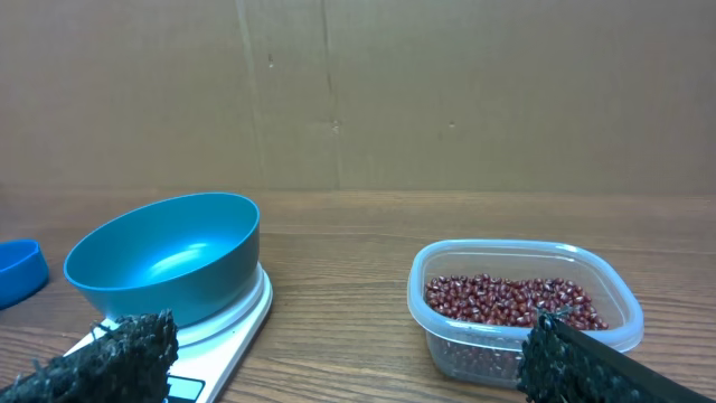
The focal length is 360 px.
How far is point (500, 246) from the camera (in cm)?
32.9
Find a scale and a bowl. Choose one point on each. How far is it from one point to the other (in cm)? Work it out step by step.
Scale: pixel (215, 340), depth ≈ 31.3 cm
Bowl: pixel (170, 258), depth ≈ 39.7 cm
Difference in the image plane ≈ 10.0 cm
Depth difference = 39.7 - 31.3 = 8.4 cm
Total distance = sqrt(difference in the image plane^2 + depth difference^2) = sqrt(10.0^2 + 8.4^2) = 13.1 cm
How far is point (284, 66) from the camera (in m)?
0.587
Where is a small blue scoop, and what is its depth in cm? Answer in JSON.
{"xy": [24, 264], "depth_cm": 42.0}
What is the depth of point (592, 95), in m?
0.510
